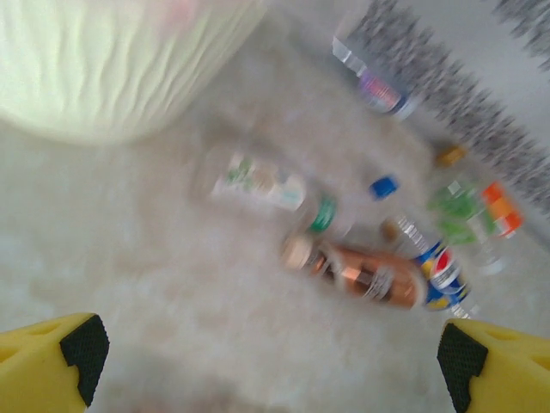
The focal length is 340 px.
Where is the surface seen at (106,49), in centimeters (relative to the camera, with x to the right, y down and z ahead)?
(-7.6, -7.4, 15.5)

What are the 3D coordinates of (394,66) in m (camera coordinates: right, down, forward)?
(0.169, -0.191, 0.451)

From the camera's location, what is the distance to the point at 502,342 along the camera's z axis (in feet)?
0.246

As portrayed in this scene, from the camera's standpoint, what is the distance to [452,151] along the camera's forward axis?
0.500 meters

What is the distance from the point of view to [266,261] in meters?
0.350

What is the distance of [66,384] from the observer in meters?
0.078

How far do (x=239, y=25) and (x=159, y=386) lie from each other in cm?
27.3

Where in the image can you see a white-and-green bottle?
[266,185]

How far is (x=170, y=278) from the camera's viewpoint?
11.79 inches

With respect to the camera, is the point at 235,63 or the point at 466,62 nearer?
the point at 235,63

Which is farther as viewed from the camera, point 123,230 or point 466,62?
point 466,62

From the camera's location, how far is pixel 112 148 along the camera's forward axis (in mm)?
297

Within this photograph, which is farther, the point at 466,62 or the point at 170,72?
the point at 466,62

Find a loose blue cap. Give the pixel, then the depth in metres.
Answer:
[384, 185], 0.402 metres

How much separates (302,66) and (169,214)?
26.0 centimetres

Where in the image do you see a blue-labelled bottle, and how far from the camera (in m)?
(443, 271), 0.396 m

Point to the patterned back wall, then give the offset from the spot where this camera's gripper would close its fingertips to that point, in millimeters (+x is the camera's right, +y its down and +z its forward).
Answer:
[465, 103], offset (271, -180, 370)

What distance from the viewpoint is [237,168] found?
0.943 feet

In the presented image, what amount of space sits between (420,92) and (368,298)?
30.2 cm

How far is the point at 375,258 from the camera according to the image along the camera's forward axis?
354 mm

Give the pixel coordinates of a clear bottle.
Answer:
[377, 86]

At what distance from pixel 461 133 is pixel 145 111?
18.48 inches

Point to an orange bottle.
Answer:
(498,206)
